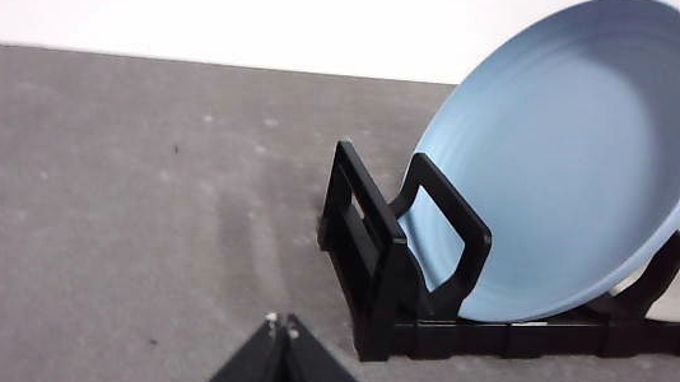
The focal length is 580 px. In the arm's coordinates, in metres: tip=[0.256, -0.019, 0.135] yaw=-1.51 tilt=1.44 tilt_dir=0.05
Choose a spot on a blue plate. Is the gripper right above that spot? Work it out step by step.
Blue plate: at (558, 159)
Where the gripper would land: below the image
Error right in the image ≈ 0.167 m
Error up in the image ≈ 0.216 m
Image right, in the arm's axes = (cos(yaw), sin(yaw)) = (cos(-1.51), sin(-1.51)) = (0.061, -0.998)
Image up, in the arm's axes = (-sin(yaw), cos(yaw)) = (0.998, 0.061)
Move = error right · image right + error up · image up = 0.167 · (0.061, -0.998) + 0.216 · (0.998, 0.061) = (0.226, -0.153) m
Goal = tip + move = (0.256, -0.019) + (0.226, -0.153) = (0.482, -0.172) m
Distance to move = √(0.226² + (-0.153)²) = 0.273 m
Lined up (within 0.02 m)? 0.273 ≥ 0.02, so no
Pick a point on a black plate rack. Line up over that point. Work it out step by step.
Black plate rack: at (395, 268)
Where the gripper would land: below the image
Error right in the image ≈ 0.064 m
Error up in the image ≈ 0.136 m
Image right, in the arm's axes = (cos(yaw), sin(yaw)) = (cos(-1.51), sin(-1.51)) = (0.061, -0.998)
Image up, in the arm's axes = (-sin(yaw), cos(yaw)) = (0.998, 0.061)
Move = error right · image right + error up · image up = 0.064 · (0.061, -0.998) + 0.136 · (0.998, 0.061) = (0.140, -0.056) m
Goal = tip + move = (0.256, -0.019) + (0.140, -0.056) = (0.396, -0.075) m
Distance to move = √(0.140² + (-0.056)²) = 0.151 m
Lined up already (within 0.02 m)? 0.151 ≥ 0.02, so no
